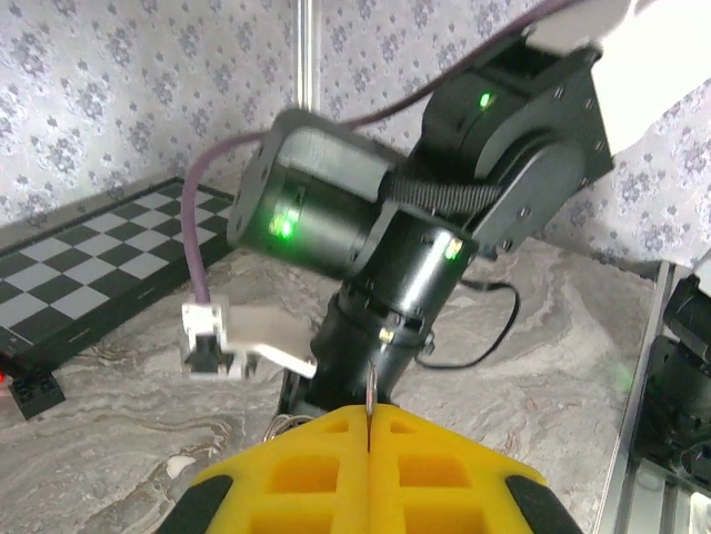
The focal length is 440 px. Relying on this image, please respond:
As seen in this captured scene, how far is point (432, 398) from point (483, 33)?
23.13 inches

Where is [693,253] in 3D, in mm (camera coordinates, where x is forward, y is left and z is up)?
(650, -503, 22)

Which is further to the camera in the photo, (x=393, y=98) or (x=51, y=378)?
(x=393, y=98)

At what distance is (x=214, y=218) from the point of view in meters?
0.602

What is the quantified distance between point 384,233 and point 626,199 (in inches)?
24.34

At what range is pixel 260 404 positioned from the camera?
40.6cm

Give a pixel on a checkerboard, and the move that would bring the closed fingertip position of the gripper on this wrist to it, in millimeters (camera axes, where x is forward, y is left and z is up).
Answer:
(79, 278), offset (381, 310, 23)

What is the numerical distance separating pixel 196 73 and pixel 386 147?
2.119ft

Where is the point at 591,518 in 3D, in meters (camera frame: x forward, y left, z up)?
(0.339, -0.181, -0.197)

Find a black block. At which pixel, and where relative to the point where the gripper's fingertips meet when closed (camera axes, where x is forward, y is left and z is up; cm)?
[33, 392], offset (28.6, 28.9, -7.4)

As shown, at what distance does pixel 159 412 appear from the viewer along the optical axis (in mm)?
391

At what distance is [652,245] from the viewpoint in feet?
2.227

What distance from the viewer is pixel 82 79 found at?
593 mm

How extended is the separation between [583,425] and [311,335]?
30.4cm

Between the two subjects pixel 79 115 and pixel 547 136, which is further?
pixel 79 115

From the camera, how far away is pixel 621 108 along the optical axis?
192 mm

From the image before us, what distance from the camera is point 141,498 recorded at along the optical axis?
1.074ft

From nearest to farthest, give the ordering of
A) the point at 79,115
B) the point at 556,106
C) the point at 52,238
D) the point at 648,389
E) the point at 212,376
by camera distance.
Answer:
1. the point at 556,106
2. the point at 212,376
3. the point at 648,389
4. the point at 52,238
5. the point at 79,115

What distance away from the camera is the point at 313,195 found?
7.36 inches
